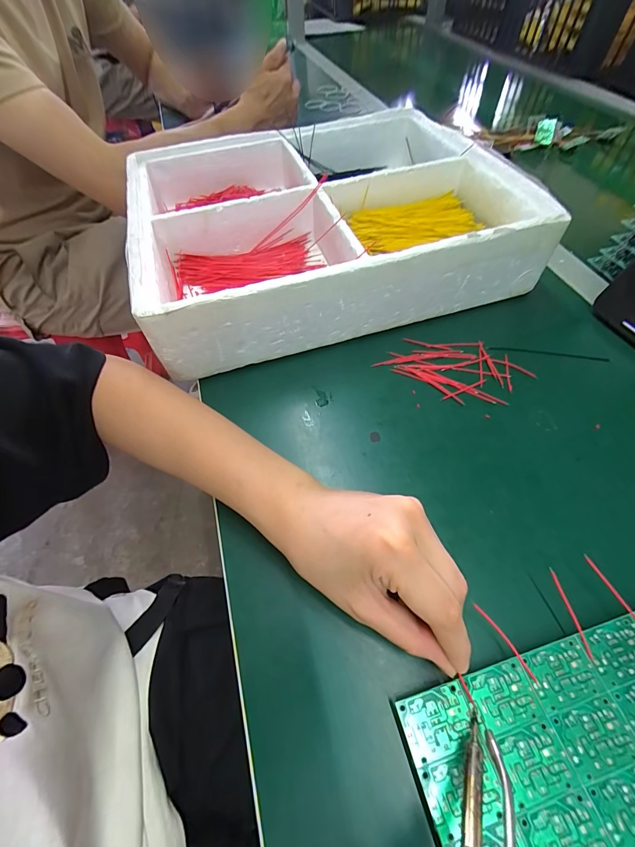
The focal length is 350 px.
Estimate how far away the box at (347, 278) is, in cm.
39.5
